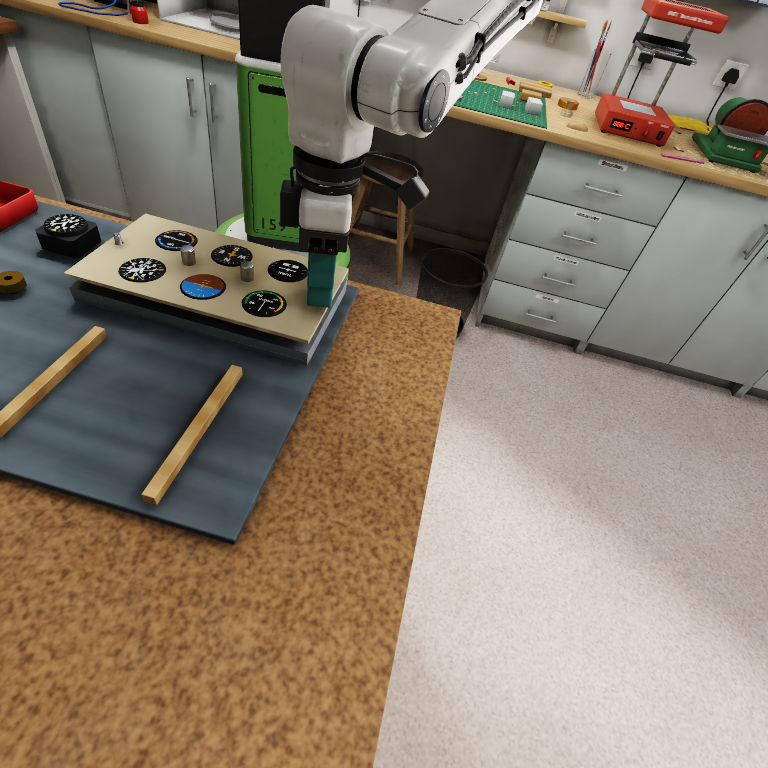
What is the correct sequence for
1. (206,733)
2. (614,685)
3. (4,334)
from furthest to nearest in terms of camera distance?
(614,685)
(4,334)
(206,733)

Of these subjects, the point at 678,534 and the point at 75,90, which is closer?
the point at 678,534

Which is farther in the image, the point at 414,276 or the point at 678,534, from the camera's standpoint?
the point at 414,276

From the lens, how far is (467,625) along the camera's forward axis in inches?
46.79

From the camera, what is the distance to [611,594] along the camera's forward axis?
130.6 cm

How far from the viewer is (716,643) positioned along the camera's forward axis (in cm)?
125.8

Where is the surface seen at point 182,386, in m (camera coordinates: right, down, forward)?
(-0.212, 0.003, 0.504)

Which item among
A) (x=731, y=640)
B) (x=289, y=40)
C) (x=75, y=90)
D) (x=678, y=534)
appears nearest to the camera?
(x=289, y=40)

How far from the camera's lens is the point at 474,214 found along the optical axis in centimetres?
237.2

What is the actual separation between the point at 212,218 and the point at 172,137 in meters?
0.31

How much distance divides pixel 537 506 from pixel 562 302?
0.84 metres

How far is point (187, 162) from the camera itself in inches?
71.98

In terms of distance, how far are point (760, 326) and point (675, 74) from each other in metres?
1.01

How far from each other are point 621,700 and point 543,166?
4.978 ft

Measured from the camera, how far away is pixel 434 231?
8.083 ft

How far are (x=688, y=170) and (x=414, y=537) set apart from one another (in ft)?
5.17

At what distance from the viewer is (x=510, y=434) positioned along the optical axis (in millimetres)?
1656

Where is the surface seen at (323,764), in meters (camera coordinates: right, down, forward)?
(-0.040, 0.250, 0.314)

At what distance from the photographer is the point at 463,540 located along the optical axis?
134.8 cm

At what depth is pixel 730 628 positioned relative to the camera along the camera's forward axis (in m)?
1.29

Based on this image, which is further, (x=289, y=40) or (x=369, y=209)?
(x=369, y=209)

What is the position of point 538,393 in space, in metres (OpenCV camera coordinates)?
(0.590, 0.036, 1.826)

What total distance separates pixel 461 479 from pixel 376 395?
101.3 cm
